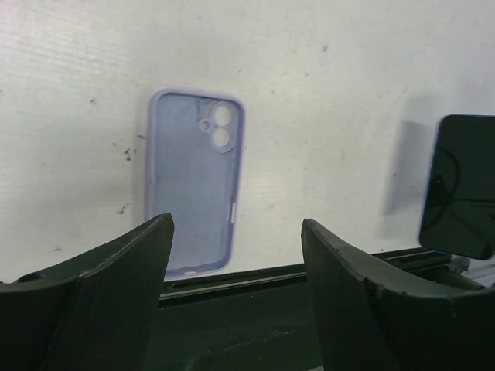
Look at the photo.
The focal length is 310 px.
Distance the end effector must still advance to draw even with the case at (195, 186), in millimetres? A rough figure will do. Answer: 79 millimeters
